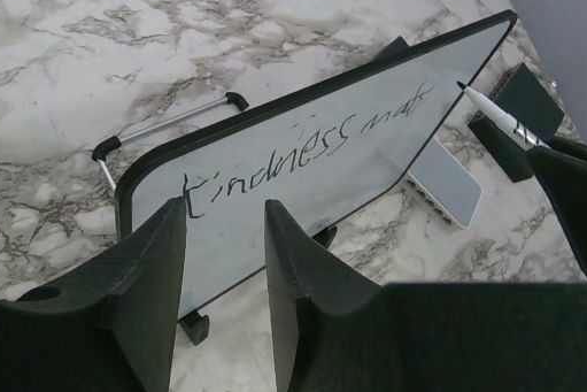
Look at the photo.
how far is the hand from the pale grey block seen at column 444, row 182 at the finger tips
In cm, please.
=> 41.9
